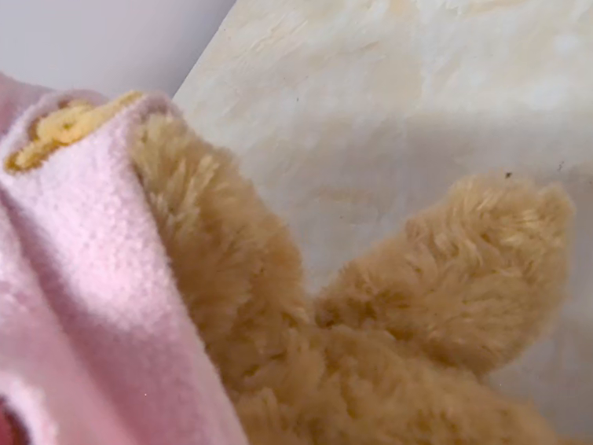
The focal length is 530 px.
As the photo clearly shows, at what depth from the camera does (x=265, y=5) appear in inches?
24.21

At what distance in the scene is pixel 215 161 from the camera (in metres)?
0.106

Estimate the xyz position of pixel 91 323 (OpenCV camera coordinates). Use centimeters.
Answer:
(-3.4, 1.6, 8.5)

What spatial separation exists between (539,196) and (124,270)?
0.122 meters

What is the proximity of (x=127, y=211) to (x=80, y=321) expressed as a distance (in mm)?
19

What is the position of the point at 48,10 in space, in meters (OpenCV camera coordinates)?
(-0.289, -0.227, 0.622)

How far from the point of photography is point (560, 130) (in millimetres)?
260

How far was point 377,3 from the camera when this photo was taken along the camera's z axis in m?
0.448

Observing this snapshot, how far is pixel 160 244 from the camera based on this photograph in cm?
9.2

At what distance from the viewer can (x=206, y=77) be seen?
615 millimetres

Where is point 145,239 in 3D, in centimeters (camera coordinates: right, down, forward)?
(-2.6, 0.3, 9.0)

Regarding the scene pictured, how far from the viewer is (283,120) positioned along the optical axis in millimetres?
443

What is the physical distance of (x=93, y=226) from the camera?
91mm

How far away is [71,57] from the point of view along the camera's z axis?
2.104 ft
